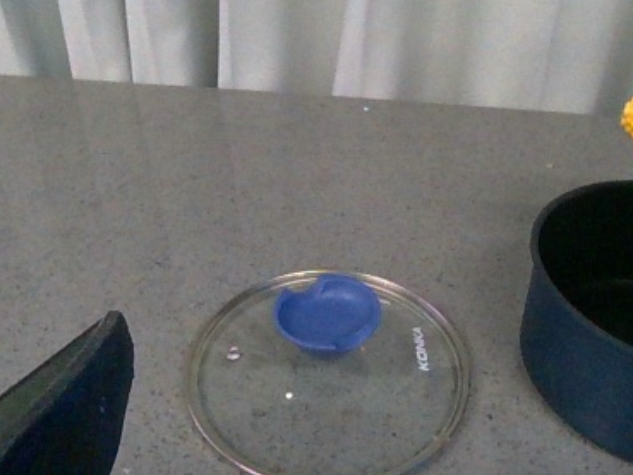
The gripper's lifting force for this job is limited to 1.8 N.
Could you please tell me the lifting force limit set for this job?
The lifting force limit is 1.8 N.

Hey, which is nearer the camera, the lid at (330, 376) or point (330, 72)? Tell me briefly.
The lid at (330, 376), it seems.

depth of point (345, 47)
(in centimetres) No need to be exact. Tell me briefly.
It's roughly 71 centimetres from the lens.

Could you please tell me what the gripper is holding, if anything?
Nothing that can be seen.

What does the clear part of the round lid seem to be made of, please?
Glass.

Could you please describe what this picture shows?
A round glass lid with a blue knob lies on a speckled grey surface beside a dark blue pot, with pale hanging fabric behind.

